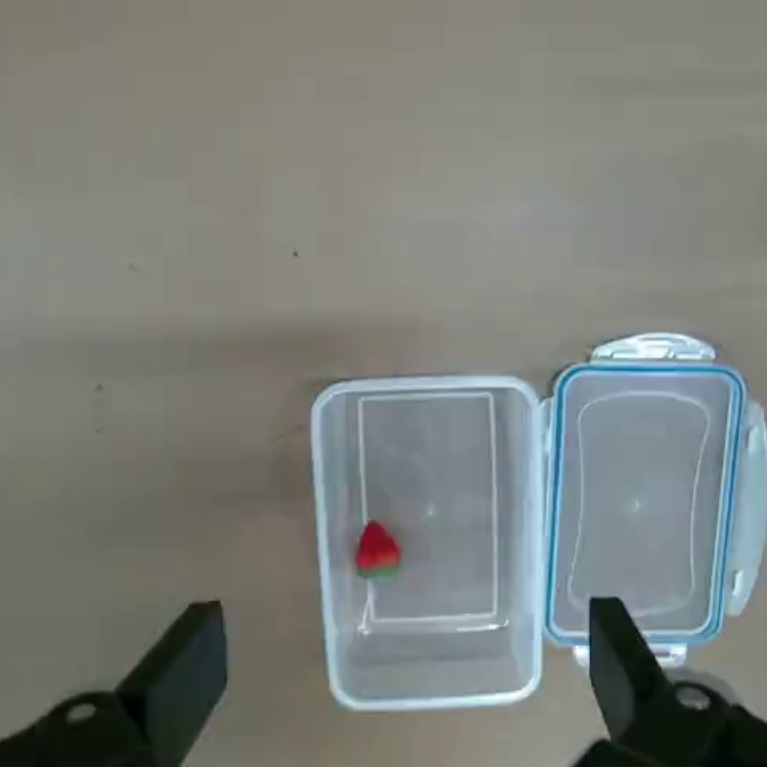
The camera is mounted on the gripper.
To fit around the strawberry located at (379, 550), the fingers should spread 0.029 metres.
